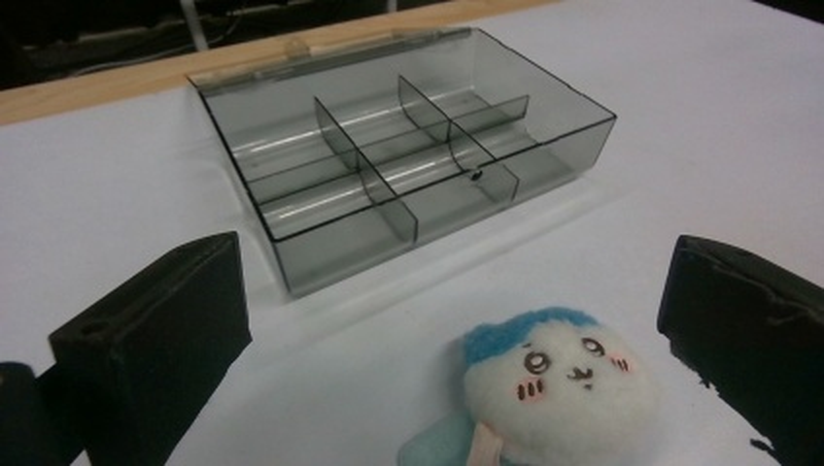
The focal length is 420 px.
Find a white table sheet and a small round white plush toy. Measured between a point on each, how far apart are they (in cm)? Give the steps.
White table sheet: at (702, 68), depth ≈ 35.9 cm
Small round white plush toy: at (558, 385), depth ≈ 13.2 cm
Gap across the image ≈ 27.8 cm
Depth gap = 35.9 - 13.2 = 22.7 cm
Total distance = sqrt(gap across the image^2 + depth gap^2) = sqrt(27.8^2 + 22.7^2) = 35.9 cm
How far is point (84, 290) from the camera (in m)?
0.189
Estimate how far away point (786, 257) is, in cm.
21.5
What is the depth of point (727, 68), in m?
0.361
